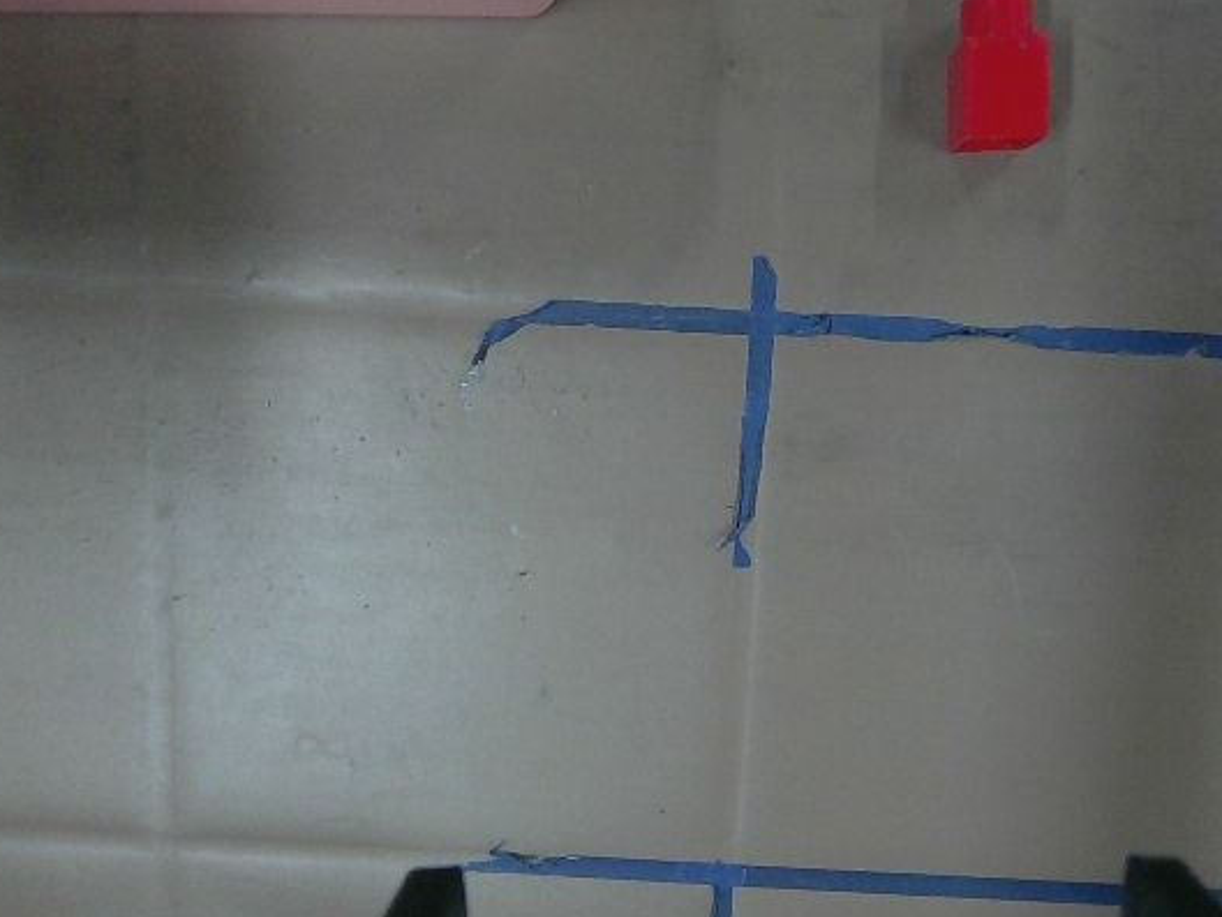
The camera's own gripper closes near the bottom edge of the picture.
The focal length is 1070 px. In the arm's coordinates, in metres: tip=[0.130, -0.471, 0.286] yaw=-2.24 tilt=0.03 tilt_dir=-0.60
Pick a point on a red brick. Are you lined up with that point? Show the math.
Red brick: at (996, 68)
Spot straight below the gripper: (741, 578)
Offset right in the image ≈ 0.097 m
Offset up in the image ≈ 0.195 m
Image right, in the arm's axes = (cos(yaw), sin(yaw)) = (cos(-2.24), sin(-2.24)) = (-0.620, -0.784)
Image up, in the arm's axes = (-sin(yaw), cos(yaw)) = (0.784, -0.620)
Move = offset right × image right + offset up × image up = 0.097 × (-0.620, -0.784) + 0.195 × (0.784, -0.620) = (0.093, -0.197) m
Target = tip + move = (0.130, -0.471) + (0.093, -0.197) = (0.223, -0.668) m
Distance to move = √(0.093² + (-0.197)²) = 0.218 m
Lined up (within 0.02 m)? 0.218 ≥ 0.02, so no
